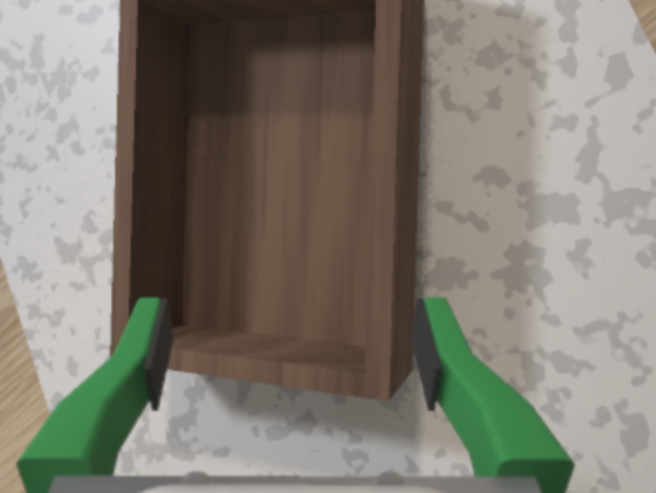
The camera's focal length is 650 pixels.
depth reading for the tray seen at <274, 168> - 0.259 m
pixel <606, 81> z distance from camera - 0.224 m
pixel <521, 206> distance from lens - 0.235 m
